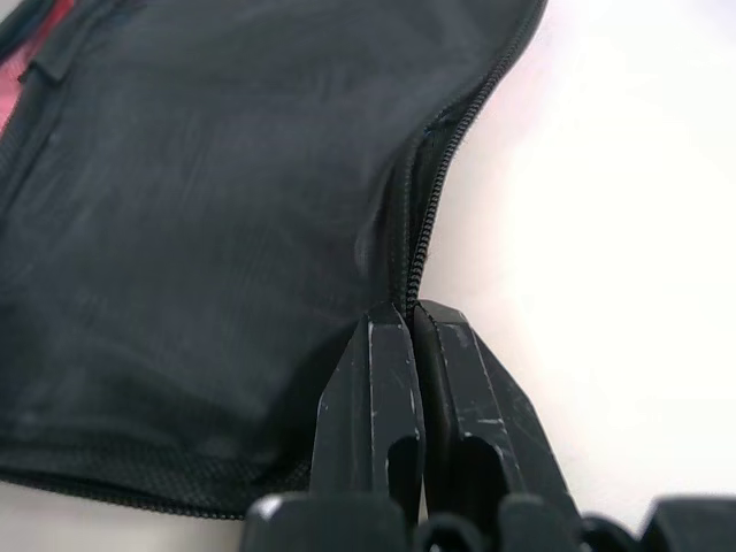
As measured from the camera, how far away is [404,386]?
0.217 ft

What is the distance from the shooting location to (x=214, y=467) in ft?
0.306

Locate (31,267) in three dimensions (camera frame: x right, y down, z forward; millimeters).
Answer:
(-99, -3, 131)

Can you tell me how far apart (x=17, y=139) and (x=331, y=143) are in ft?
0.370

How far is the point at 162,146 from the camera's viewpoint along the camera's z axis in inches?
6.08

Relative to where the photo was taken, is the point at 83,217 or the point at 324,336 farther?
the point at 83,217

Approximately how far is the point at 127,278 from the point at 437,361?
9.8cm

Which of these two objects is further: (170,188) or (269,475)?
(170,188)

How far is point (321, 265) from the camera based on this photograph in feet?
0.392

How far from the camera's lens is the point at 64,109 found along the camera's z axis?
168mm

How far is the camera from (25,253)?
13.4cm

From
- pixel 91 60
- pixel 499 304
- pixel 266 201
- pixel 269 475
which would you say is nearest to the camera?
pixel 269 475

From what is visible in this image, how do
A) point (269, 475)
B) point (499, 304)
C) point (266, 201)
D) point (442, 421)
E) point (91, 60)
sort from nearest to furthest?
point (442, 421)
point (269, 475)
point (499, 304)
point (266, 201)
point (91, 60)

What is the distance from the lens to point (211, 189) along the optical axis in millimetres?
142

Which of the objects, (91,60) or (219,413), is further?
(91,60)

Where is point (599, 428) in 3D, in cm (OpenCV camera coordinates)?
(4.9, 3.2, 9.5)

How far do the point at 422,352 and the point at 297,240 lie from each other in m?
0.061

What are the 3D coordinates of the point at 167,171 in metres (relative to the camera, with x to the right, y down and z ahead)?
(-0.066, -0.035, 0.148)

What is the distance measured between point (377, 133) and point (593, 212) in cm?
6.7

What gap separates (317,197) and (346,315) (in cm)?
4.1

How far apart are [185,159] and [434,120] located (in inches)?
3.24

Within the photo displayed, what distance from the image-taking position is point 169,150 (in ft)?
0.502

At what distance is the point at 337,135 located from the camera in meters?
0.144
